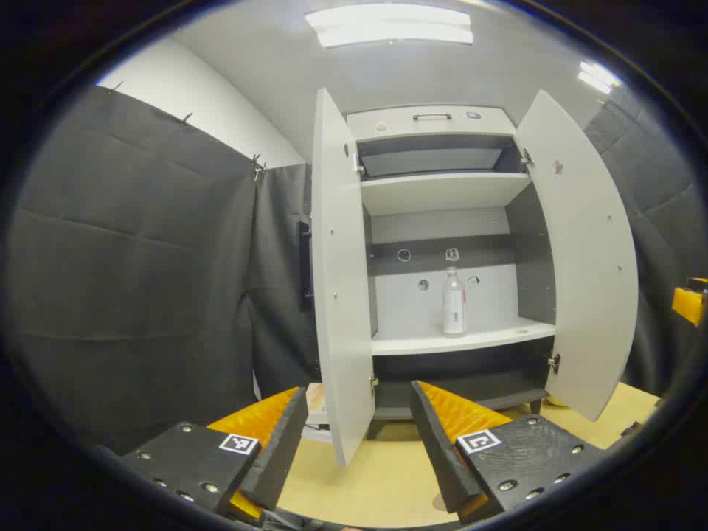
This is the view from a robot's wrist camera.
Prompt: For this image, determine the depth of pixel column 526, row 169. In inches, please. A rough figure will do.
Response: ~20 inches.

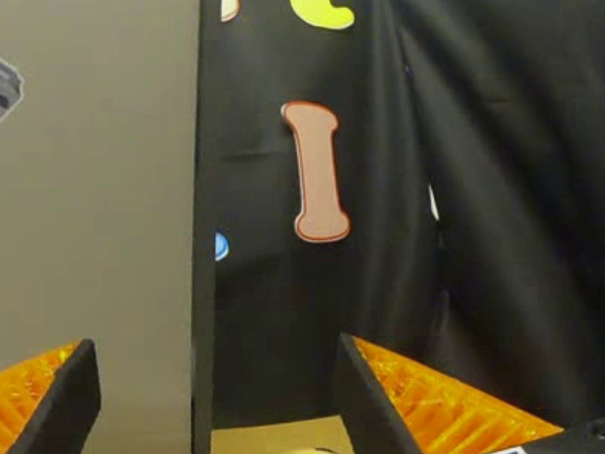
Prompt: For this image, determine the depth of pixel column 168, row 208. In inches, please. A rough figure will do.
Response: ~14 inches.

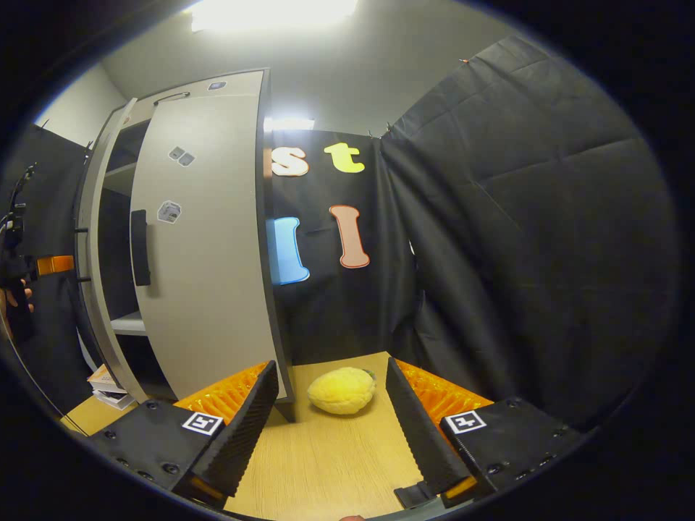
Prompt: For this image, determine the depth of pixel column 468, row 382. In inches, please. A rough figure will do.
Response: ~28 inches.

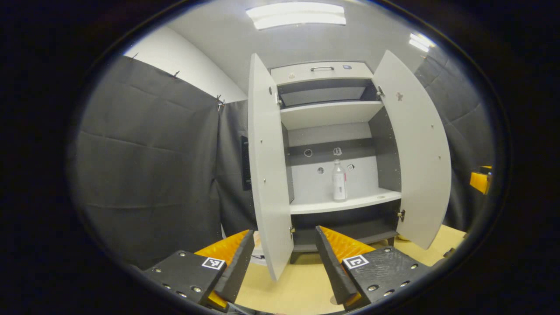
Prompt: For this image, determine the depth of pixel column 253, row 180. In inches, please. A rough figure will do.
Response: ~11 inches.

